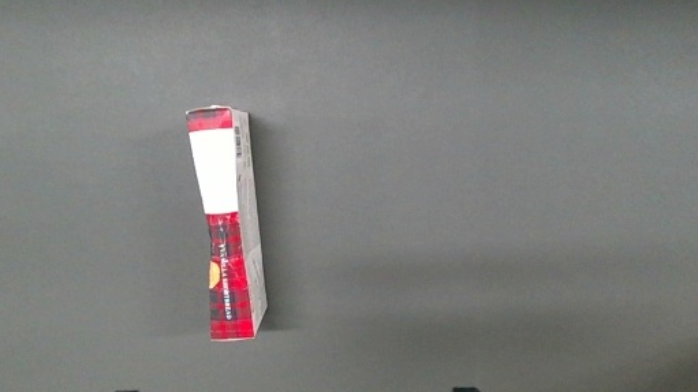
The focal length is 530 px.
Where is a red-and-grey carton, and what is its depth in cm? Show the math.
Pixel: (226, 224)
Edges: (215, 105), (242, 339)
Size in the image = sqrt((242 - 215)**2 + (339 - 105)**2) = 236 px
Physical size ~ 21.5 cm
Distance from the camera = focal length * physical size / size in the image = 530 * 21.5 / 236 = 48.3 cm
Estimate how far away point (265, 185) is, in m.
0.528
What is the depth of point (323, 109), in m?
0.513
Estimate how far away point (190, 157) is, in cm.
52.9
